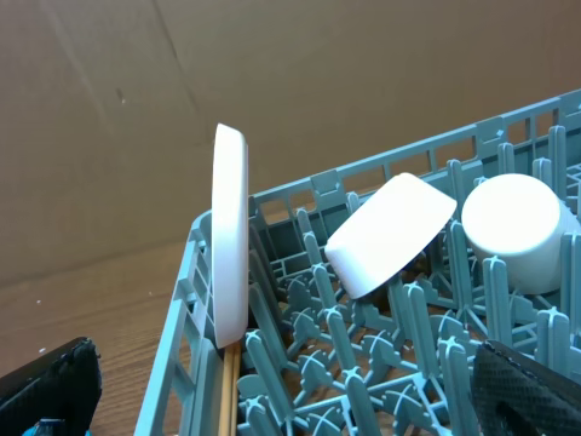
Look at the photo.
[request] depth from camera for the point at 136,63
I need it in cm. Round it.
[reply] 54 cm
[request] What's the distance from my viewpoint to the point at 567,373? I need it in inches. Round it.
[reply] 9 in
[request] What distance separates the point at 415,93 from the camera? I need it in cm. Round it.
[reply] 55 cm
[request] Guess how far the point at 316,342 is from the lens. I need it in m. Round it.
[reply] 0.34 m
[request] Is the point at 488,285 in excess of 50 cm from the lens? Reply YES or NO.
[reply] NO
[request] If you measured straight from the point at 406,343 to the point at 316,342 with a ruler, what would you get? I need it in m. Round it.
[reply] 0.08 m
